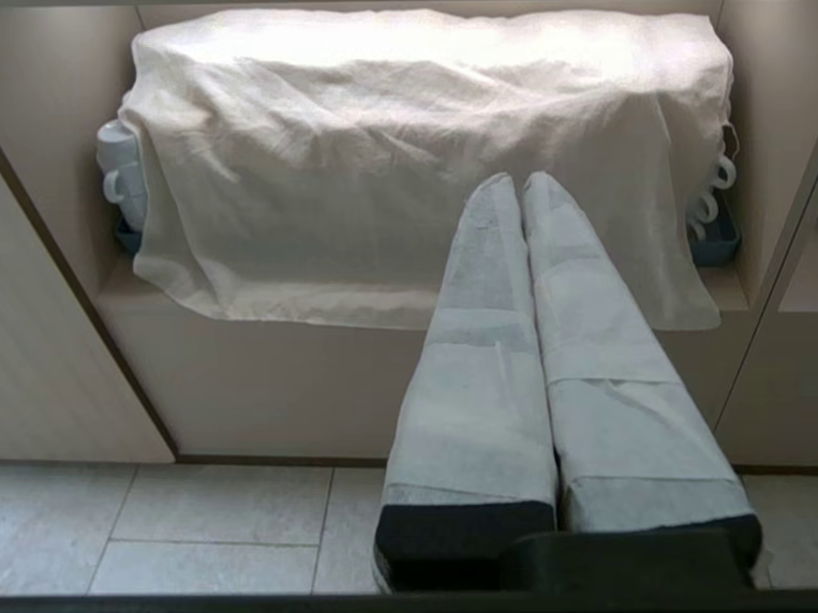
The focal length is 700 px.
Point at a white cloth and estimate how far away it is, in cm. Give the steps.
Location: (323, 121)
Edge pixels: (145, 168), (714, 170)
Size in pixels = √((714 - 145)² + (170 - 168)²) = 569 px
Physical size ≈ 67.4 cm
Distance from the camera = focal length · physical size / size in pixels = 700 · 67.4 / 569 = 82.9 cm
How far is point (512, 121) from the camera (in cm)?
81.0
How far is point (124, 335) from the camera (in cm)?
91.1
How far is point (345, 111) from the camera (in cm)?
83.9
